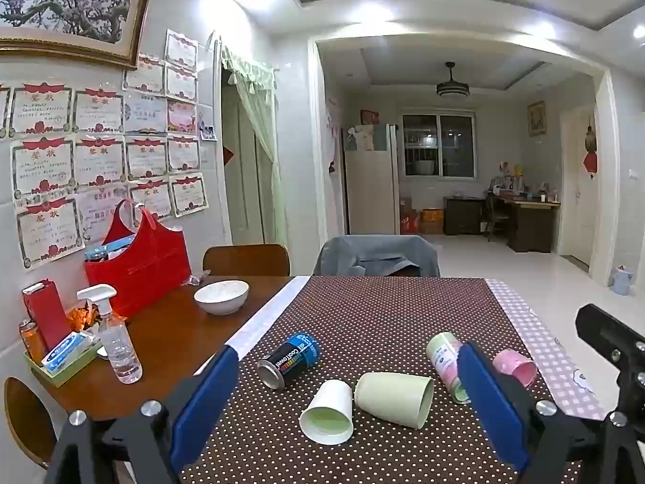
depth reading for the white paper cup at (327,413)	15.1 inches
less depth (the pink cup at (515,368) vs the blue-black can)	the pink cup
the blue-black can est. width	2.3 inches
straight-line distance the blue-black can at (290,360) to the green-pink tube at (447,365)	10.5 inches
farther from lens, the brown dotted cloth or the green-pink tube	the brown dotted cloth
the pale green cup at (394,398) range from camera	14.7 inches
